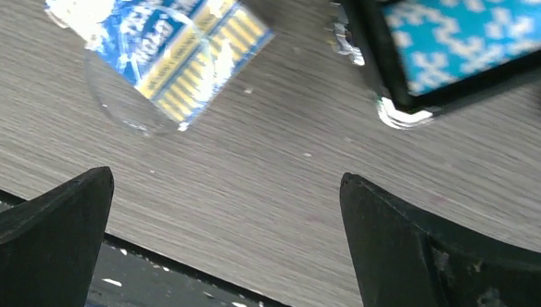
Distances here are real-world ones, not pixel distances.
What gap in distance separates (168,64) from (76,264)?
10.3cm

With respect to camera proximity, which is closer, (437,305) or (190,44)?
(437,305)

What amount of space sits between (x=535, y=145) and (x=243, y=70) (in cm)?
16.0

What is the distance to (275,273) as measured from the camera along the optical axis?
0.881 ft

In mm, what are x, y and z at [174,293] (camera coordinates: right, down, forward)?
(-68, 98, 279)

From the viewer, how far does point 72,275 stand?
0.112 m

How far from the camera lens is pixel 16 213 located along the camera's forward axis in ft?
0.310

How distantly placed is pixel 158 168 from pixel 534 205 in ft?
0.710

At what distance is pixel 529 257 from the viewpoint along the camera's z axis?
8.0cm

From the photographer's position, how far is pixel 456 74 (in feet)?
0.547

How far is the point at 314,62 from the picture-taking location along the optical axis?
0.684 ft

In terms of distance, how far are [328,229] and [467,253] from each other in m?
0.174

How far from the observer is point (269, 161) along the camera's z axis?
9.20 inches

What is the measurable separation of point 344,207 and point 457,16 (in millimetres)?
83

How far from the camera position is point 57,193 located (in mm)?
112

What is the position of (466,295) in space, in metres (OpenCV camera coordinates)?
(0.034, 0.025, 0.075)

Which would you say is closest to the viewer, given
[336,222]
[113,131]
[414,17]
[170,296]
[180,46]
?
[414,17]

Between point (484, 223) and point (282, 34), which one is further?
point (484, 223)

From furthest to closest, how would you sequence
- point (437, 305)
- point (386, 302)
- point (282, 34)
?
point (282, 34), point (386, 302), point (437, 305)

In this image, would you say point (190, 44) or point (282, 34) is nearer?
point (190, 44)

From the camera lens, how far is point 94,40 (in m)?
0.182

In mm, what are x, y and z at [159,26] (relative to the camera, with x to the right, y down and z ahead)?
(-51, -59, 179)

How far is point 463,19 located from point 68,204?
15.1cm
